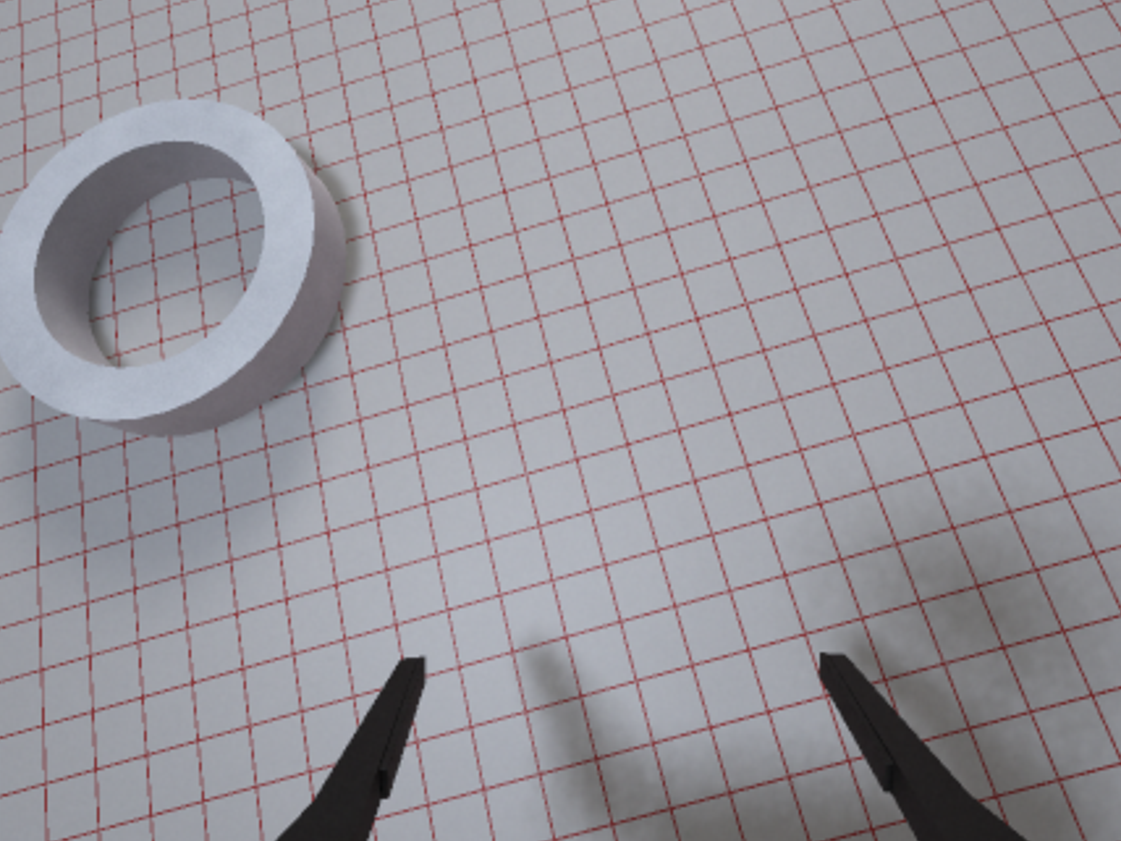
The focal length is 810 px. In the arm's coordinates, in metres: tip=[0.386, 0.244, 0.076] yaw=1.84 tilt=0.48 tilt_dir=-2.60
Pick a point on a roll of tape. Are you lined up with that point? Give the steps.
Roll of tape: pixel (90, 216)
Spot straight below the gripper: (639, 652)
Error right in the image ≈ -0.177 m
Error up in the image ≈ 0.138 m
Image right, in the arm's axes = (cos(yaw), sin(yaw)) = (cos(1.84), sin(1.84)) = (-0.266, 0.964)
Image up, in the arm's axes = (-sin(yaw), cos(yaw)) = (-0.964, -0.266)
Move = error right × image right + error up × image up = -0.177 × (-0.266, 0.964) + 0.138 × (-0.964, -0.266) = (-0.086, -0.207) m
Goal = tip + move = (0.386, 0.244) + (-0.086, -0.207) = (0.300, 0.037) m
Distance to move = √((-0.086)² + (-0.207)²) = 0.224 m
Lined up (within 0.02 m)? 0.224 ≥ 0.02, so no
